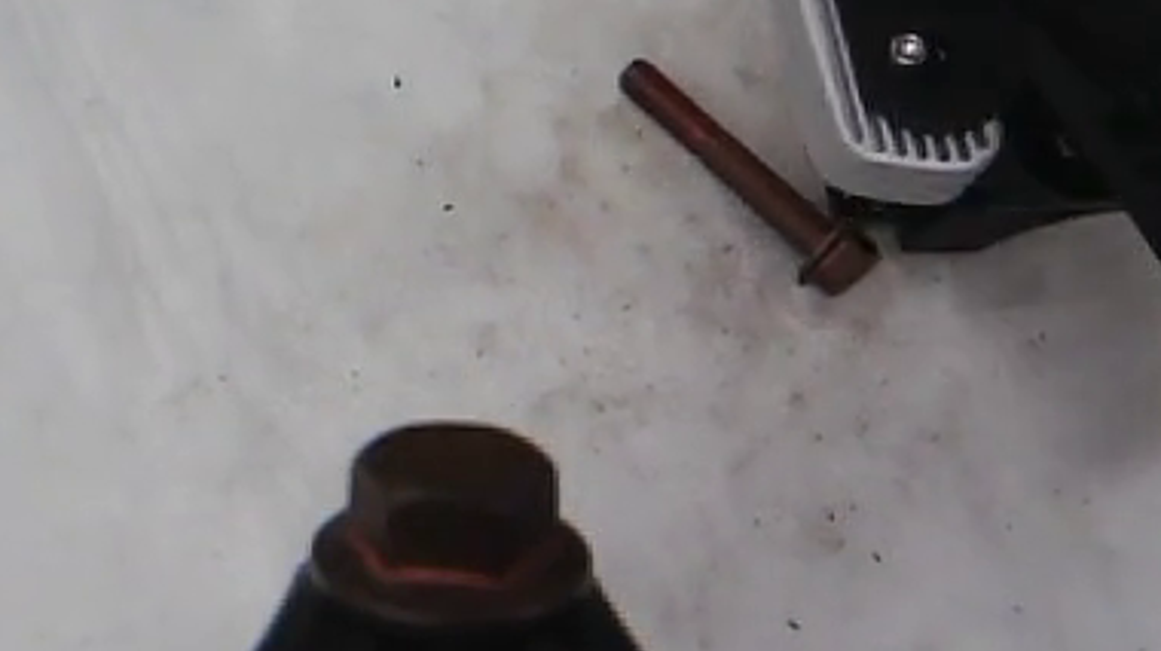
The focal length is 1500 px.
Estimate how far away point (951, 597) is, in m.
0.322
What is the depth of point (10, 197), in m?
0.360
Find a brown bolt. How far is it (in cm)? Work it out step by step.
Pixel: (829, 246)
Edges: (634, 61), (855, 282)
Span in the image = √((855 − 634)² + (282 − 61)²) = 313 px
Physical span ≈ 7.4 cm
Depth = focal length × physical span ÷ span in the image = 1500 × 7.4 ÷ 313 = 35.5 cm
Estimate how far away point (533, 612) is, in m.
0.102
